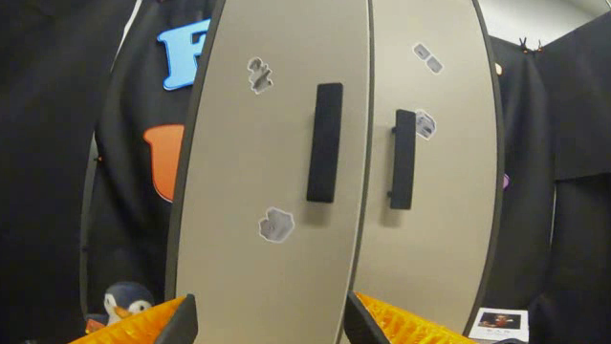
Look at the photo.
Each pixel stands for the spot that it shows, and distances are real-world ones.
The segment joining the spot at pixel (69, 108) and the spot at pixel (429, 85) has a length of 106.6 centimeters.
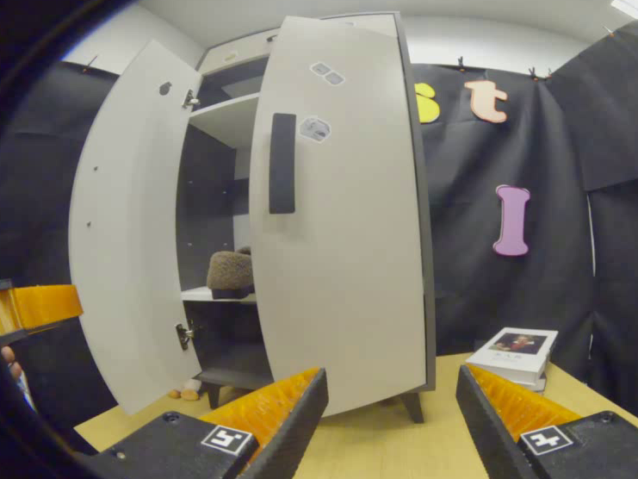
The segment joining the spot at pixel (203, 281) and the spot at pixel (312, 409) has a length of 59.1 centimeters.
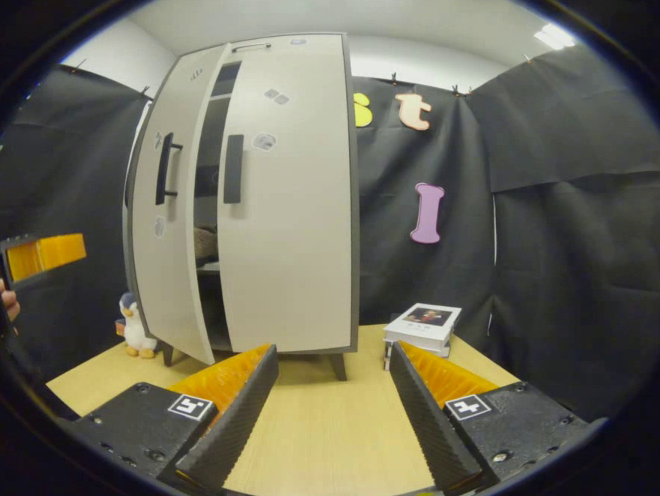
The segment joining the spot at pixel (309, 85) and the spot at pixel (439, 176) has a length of 76.4 centimeters.
